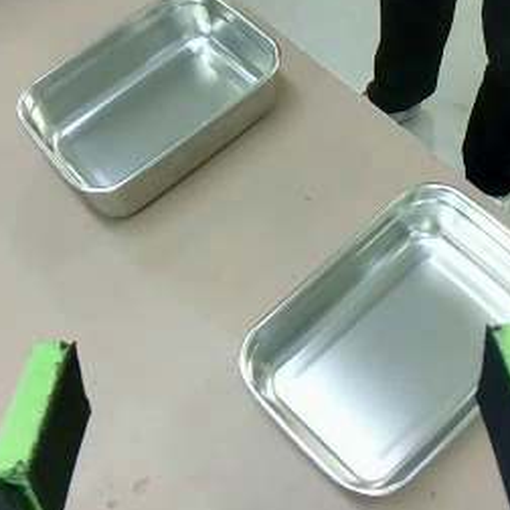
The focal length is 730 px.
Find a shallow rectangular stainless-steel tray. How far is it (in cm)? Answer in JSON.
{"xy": [367, 363], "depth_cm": 45.3}
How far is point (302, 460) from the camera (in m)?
0.423
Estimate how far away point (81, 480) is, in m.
0.428
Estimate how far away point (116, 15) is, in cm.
65.4
